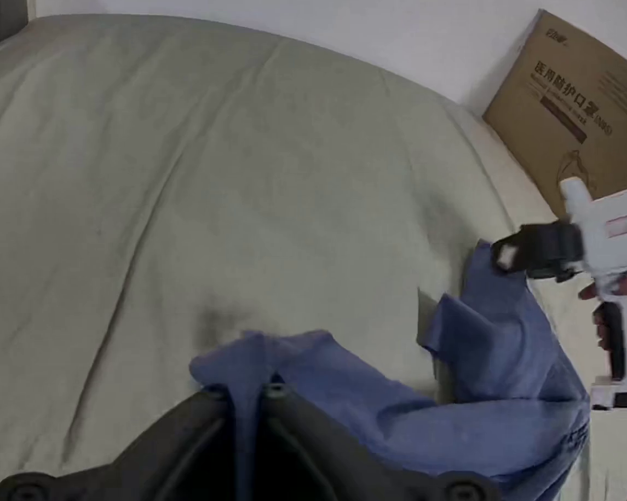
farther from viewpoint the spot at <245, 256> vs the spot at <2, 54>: spot at <2, 54>
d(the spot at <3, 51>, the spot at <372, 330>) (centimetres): 78
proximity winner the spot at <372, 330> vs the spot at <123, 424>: spot at <123, 424>
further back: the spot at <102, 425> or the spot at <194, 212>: spot at <194, 212>
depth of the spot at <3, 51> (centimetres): 30
